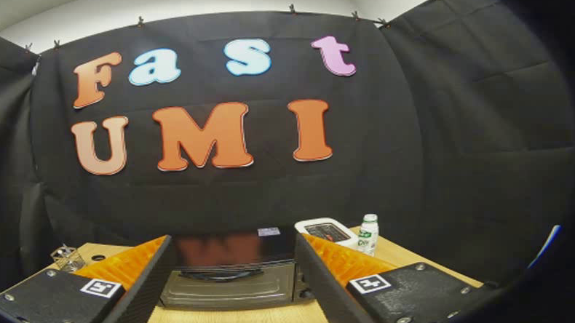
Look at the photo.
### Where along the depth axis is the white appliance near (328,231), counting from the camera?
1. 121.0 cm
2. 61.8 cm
2

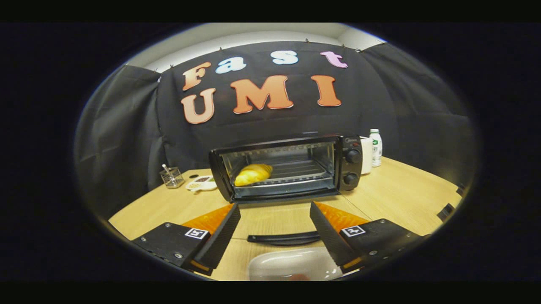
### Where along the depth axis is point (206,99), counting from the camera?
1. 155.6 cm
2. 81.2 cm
2

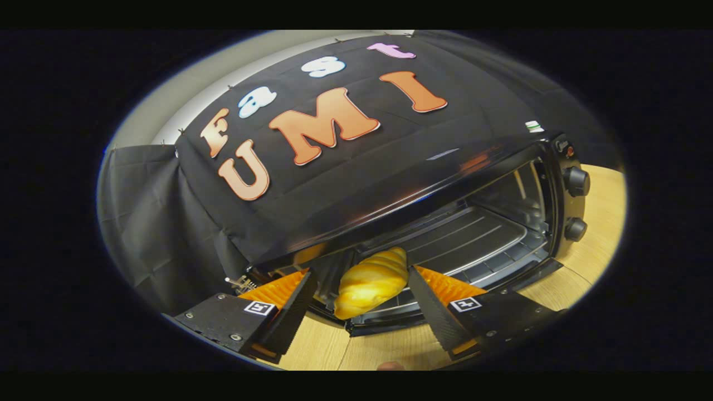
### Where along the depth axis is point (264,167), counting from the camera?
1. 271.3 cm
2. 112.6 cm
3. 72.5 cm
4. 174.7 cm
3

